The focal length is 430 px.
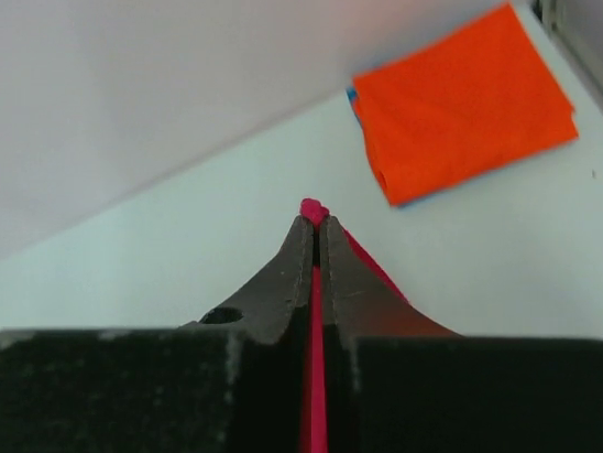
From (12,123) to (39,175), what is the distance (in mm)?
86

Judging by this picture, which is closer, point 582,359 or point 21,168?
point 582,359

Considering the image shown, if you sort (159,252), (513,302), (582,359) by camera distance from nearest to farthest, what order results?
(582,359)
(513,302)
(159,252)

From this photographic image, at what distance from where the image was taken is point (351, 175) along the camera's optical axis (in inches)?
22.74

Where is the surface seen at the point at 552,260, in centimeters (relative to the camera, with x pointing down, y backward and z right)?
(3.6, -45.5, 27.0)

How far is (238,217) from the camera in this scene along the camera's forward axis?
0.624 m

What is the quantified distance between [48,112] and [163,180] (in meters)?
0.183

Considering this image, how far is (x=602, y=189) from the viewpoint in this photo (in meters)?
0.455

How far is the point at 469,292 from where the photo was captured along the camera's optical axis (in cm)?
47.7

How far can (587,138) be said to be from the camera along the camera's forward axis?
47.6 cm

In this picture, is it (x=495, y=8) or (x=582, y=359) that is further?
(x=495, y=8)

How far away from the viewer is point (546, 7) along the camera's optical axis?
0.501 metres

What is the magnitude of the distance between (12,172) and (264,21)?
38.7cm

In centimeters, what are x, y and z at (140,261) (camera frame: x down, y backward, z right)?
(5.2, -66.2, -24.7)

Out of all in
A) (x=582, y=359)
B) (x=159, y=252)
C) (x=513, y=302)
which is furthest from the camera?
(x=159, y=252)

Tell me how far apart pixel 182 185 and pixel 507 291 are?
0.483m

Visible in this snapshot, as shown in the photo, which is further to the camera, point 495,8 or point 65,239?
point 65,239

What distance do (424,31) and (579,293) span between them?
1.177ft

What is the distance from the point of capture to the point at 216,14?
1.564ft

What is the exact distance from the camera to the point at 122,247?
685mm

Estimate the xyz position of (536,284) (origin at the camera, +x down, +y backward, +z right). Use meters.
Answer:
(0.062, -0.453, 0.251)

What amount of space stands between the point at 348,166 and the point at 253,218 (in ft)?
0.495

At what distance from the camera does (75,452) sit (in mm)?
35
